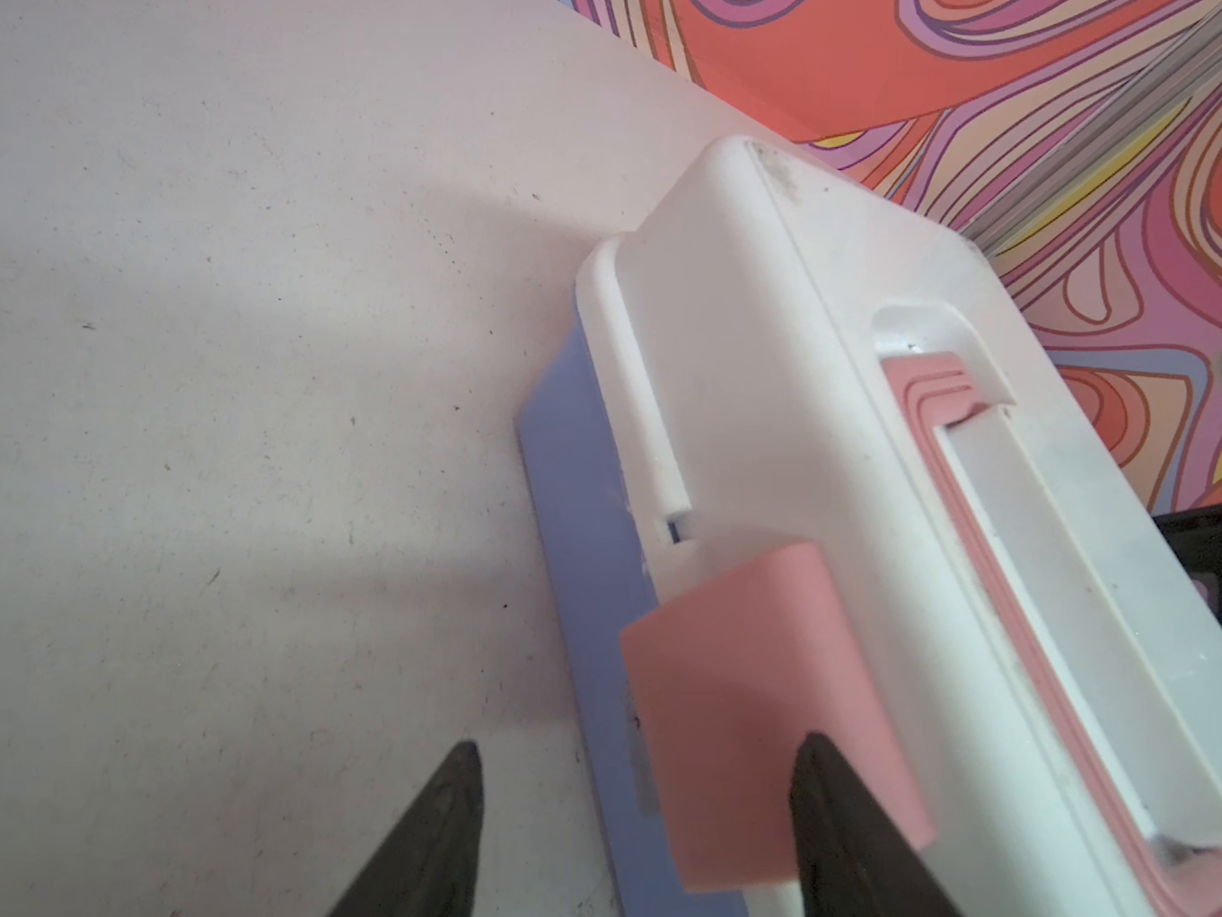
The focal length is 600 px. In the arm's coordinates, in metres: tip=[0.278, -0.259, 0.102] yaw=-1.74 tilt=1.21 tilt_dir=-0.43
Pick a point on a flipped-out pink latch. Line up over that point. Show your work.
Flipped-out pink latch: at (1207, 894)
Where the gripper would land: (435, 844)
Error right in the picture ≈ 0.104 m
Error up in the picture ≈ -0.014 m
Picture right, in the arm's axes = (cos(yaw), sin(yaw)) = (cos(-1.74), sin(-1.74)) = (-0.168, -0.986)
Picture up, in the arm's axes = (-sin(yaw), cos(yaw)) = (0.986, -0.168)
Move = error right * picture right + error up * picture up = 0.104 * (-0.168, -0.986) + (-0.014) * (0.986, -0.168) = (-0.031, -0.100) m
Goal = tip + move = (0.278, -0.259) + (-0.031, -0.100) = (0.247, -0.359) m
Length of the move = sqrt((-0.031)^2 + (-0.100)^2) = 0.105 m
Lined up before moving (within 0.02 m)? 0.105 >= 0.02, so no
